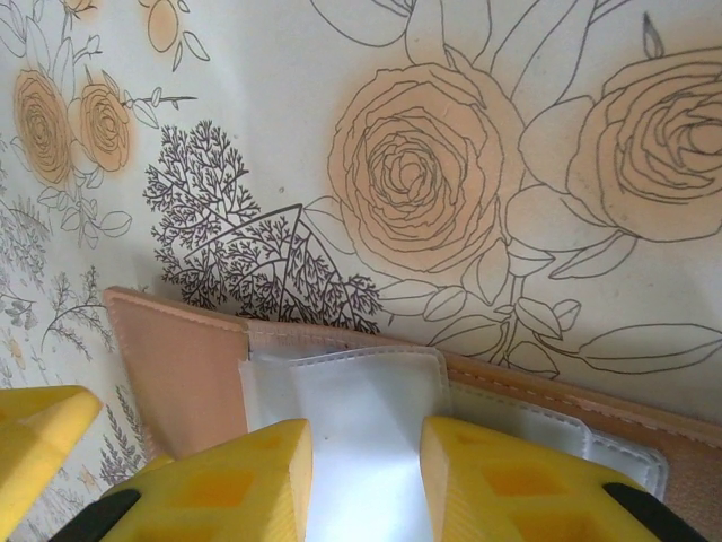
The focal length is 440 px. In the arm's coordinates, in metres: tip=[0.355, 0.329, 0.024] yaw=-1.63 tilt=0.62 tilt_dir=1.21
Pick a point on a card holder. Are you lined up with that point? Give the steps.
Card holder: at (182, 350)
Going straight down, the gripper lands at: (374, 434)
Gap right in the image ≈ -0.066 m
Gap up in the image ≈ 0.003 m
Image right, in the arm's axes = (cos(yaw), sin(yaw)) = (cos(-1.63), sin(-1.63)) = (-0.059, -0.998)
Image up, in the arm's axes = (-sin(yaw), cos(yaw)) = (0.998, -0.059)
Move = gap right * image right + gap up * image up = -0.066 * (-0.059, -0.998) + 0.003 * (0.998, -0.059) = (0.007, 0.066) m
Target = tip + move = (0.355, 0.329) + (0.007, 0.066) = (0.362, 0.395) m
Distance to move = sqrt(0.007^2 + 0.066^2) = 0.066 m
Lined up (within 0.02 m)? 0.066 >= 0.02, so no
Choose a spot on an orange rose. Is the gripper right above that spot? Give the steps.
Orange rose: at (41, 115)
Going straight down, the gripper lands at: (374, 434)
Gap right in the image ≈ -0.141 m
Gap up in the image ≈ 0.073 m
Image right, in the arm's axes = (cos(yaw), sin(yaw)) = (cos(-1.63), sin(-1.63)) = (-0.059, -0.998)
Image up, in the arm's axes = (-sin(yaw), cos(yaw)) = (0.998, -0.059)
Move = gap right * image right + gap up * image up = -0.141 * (-0.059, -0.998) + 0.073 * (0.998, -0.059) = (0.081, 0.136) m
Target = tip + move = (0.355, 0.329) + (0.081, 0.136) = (0.436, 0.465) m
Distance to move = sqrt(0.081^2 + 0.136^2) = 0.158 m
Lined up (within 0.02 m)? 0.158 >= 0.02, so no
